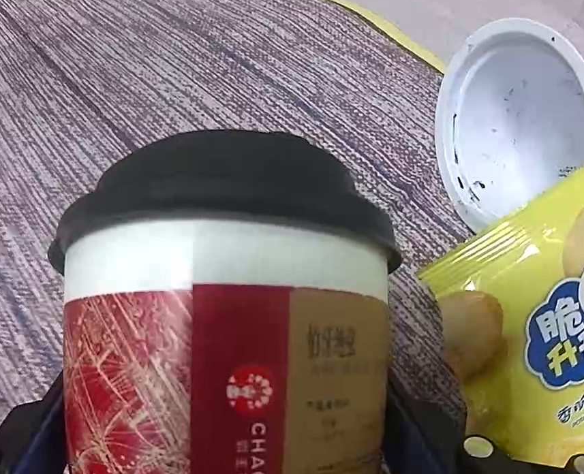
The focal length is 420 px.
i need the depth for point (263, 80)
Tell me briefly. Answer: Along the camera's viewing axis, point (263, 80) is 17.5 cm out.
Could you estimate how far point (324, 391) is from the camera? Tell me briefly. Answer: The distance between the lens and point (324, 391) is 7.1 cm.
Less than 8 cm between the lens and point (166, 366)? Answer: yes
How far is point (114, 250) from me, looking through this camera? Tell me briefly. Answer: Point (114, 250) has a depth from the camera of 7.0 cm.
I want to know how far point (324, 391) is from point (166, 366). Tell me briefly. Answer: The real-world distance between point (324, 391) and point (166, 366) is approximately 2.8 cm.
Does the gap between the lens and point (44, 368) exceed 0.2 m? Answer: no
